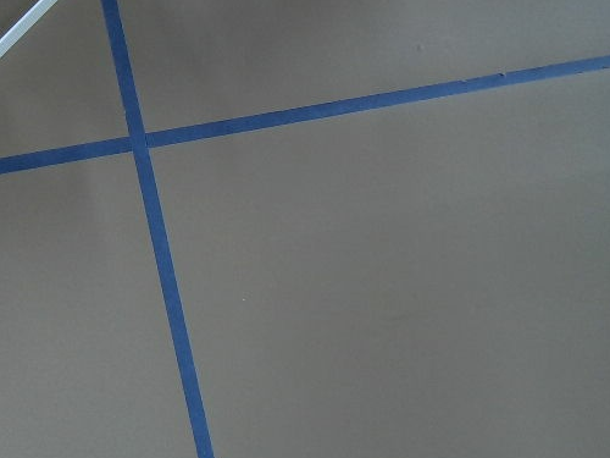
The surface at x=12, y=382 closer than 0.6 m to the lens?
yes
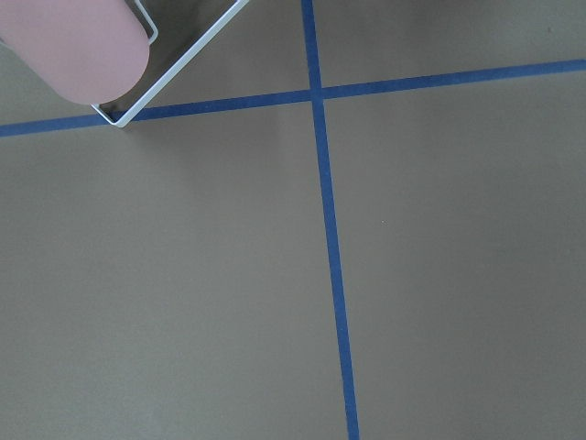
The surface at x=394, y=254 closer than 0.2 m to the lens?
no
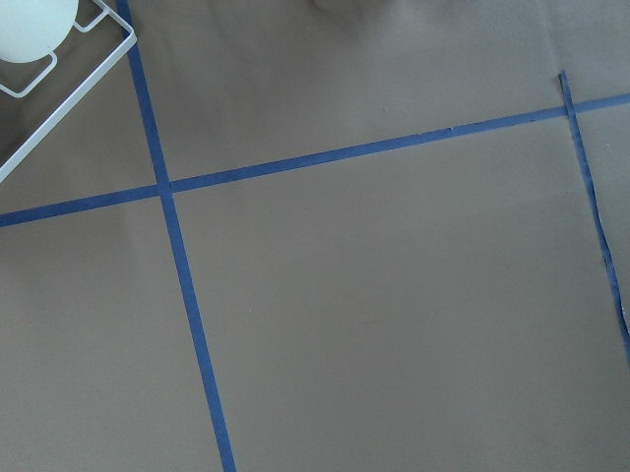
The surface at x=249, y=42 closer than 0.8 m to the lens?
yes
